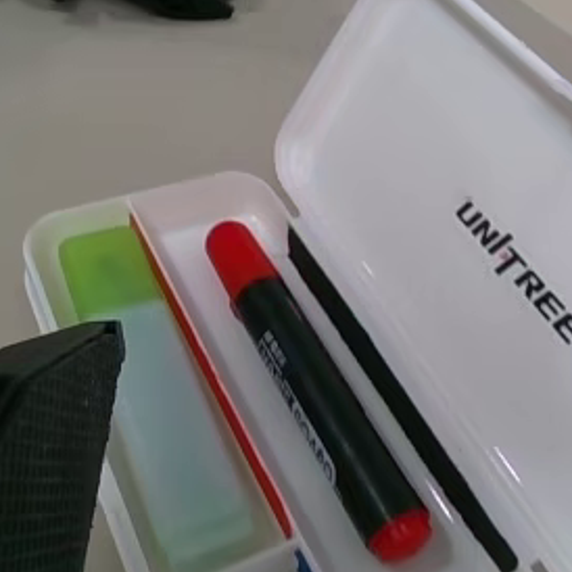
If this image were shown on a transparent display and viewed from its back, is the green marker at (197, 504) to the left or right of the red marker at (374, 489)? right
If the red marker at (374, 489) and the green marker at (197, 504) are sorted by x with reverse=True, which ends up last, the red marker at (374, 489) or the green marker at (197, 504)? the green marker
